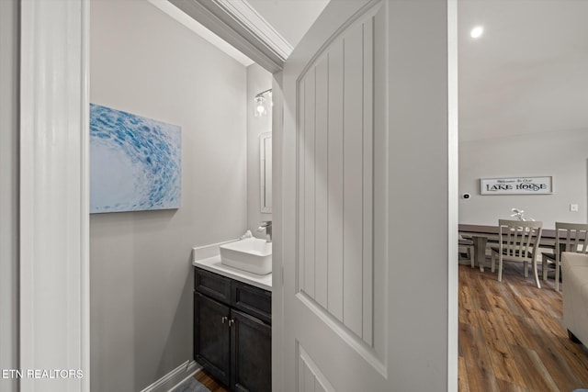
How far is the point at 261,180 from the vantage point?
2.07 metres

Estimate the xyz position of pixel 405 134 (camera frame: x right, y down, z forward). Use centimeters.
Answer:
(22, -12, 44)

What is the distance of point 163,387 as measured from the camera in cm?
153

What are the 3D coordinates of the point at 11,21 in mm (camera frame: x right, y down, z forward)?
(-419, -259, 331)

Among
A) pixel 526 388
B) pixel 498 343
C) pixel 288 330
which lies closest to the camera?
pixel 288 330

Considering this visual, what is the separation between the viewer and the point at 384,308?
19.3 inches

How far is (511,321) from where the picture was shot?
245 cm

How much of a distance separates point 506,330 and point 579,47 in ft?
9.92

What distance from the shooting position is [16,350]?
328mm

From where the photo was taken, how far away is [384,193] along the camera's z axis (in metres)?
0.49

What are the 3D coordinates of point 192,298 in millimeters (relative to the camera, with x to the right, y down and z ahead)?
(-796, 807, 1752)

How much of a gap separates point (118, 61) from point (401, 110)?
66.4 inches

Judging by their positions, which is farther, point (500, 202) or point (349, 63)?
point (500, 202)

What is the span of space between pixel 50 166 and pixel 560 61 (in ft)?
14.4

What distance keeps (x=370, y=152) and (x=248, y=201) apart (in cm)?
179

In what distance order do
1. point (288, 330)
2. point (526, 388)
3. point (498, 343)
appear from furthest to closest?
point (498, 343) → point (526, 388) → point (288, 330)

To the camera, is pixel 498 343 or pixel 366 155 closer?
pixel 366 155

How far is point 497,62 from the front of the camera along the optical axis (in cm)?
258

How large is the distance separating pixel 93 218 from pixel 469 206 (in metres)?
6.35

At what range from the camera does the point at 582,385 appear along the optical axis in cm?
162

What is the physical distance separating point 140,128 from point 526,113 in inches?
221

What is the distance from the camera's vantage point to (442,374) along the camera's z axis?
39cm

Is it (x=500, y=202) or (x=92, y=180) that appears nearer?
(x=92, y=180)
